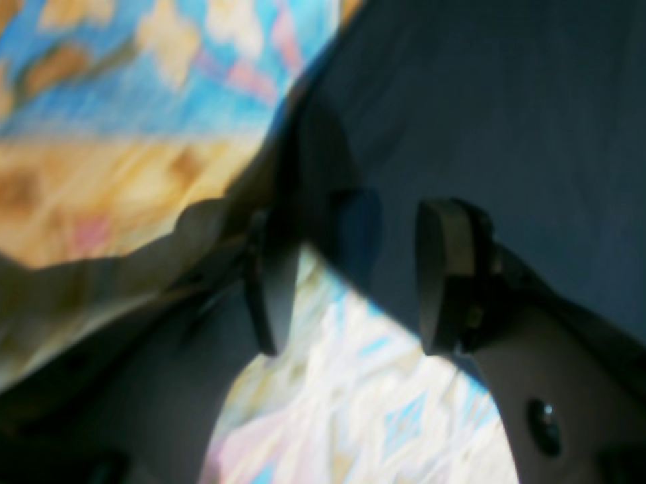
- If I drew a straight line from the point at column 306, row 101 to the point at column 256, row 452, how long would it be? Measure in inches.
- 4.5 in.
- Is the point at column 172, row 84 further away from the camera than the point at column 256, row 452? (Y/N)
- N.
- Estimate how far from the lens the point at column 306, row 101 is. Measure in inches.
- 4.2 in.
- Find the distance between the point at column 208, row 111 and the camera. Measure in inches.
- 3.8 in.
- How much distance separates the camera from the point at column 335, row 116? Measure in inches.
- 4.1 in.
